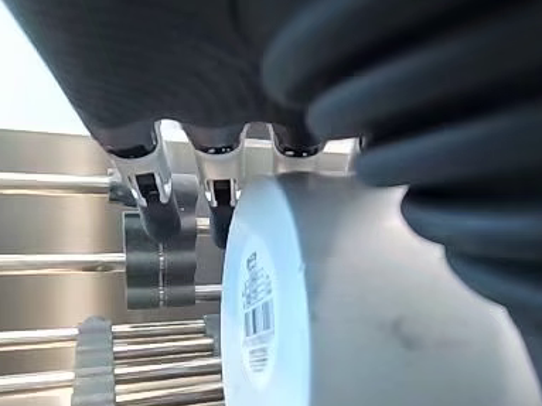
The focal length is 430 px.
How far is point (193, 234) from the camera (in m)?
0.169
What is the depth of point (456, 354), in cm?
7.6
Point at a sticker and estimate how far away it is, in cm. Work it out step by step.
Pixel: (258, 309)
Edges: (256, 248), (260, 386)
Size in pixels = √((260 - 256)² + (386 - 248)²) = 138 px
Physical size ≈ 3.2 cm
Depth = focal length × physical size / size in pixels = 430 × 3.2 / 138 = 10.0 cm
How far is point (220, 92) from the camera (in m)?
0.079
